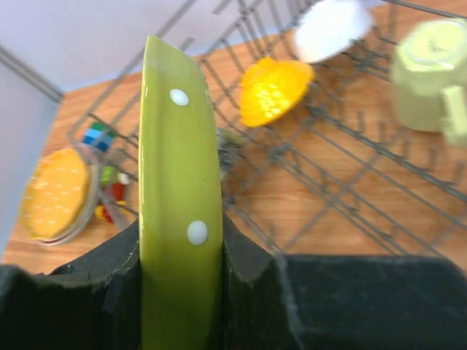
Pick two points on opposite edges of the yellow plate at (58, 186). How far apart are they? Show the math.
Real size ~ 18.9 cm
Opposite edges: (32, 237), (77, 154)
Size in the image = sqrt((77 - 32)**2 + (237 - 154)**2) = 94 px
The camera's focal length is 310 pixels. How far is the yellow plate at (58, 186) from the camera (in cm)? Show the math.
Distance = focal length * real size / size in the image = 310 * 18.9 / 94 = 62.3 cm
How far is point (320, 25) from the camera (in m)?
0.424
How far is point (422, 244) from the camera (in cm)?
36.4
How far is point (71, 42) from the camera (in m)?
0.740
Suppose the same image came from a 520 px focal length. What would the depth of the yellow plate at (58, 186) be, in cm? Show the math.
Distance = focal length * real size / size in the image = 520 * 18.9 / 94 = 104.6 cm
